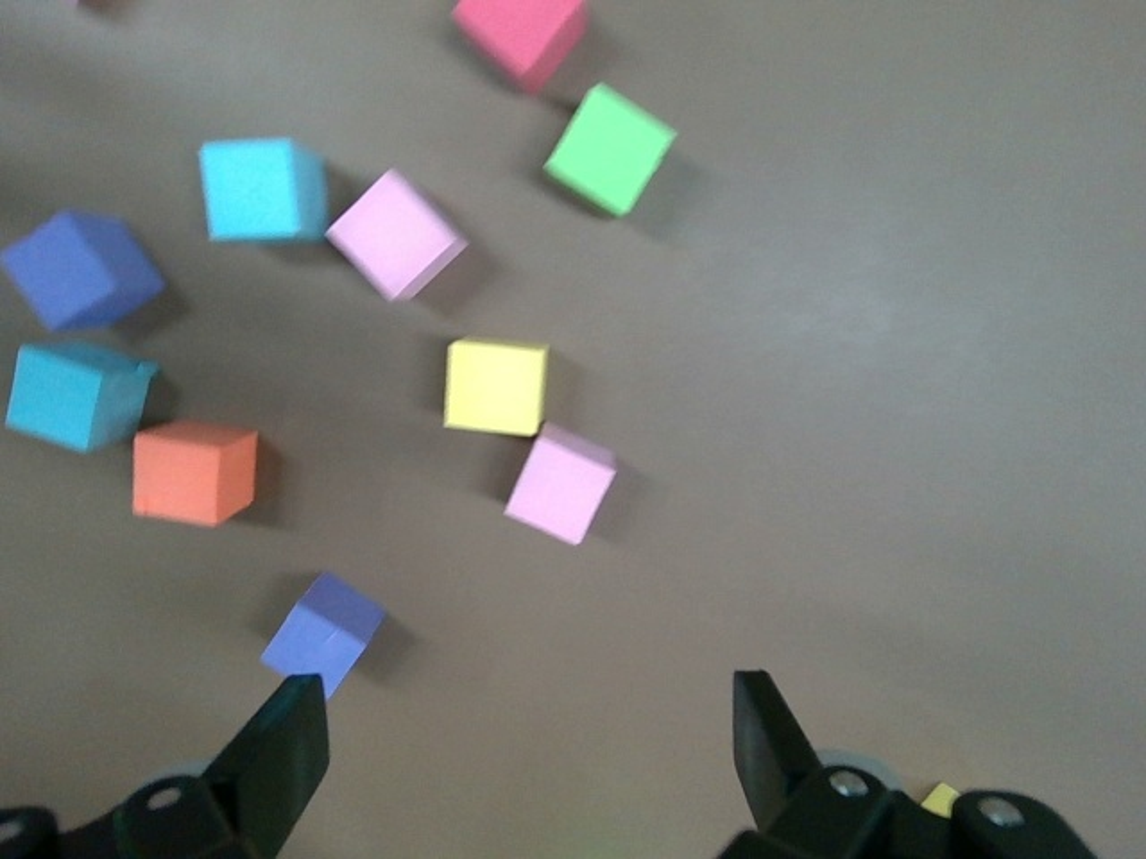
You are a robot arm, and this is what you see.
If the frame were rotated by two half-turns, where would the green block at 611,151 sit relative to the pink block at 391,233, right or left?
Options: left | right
right
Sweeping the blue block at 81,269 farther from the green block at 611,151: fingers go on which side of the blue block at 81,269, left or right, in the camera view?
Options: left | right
right
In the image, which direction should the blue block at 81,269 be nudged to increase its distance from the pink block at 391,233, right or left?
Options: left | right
left
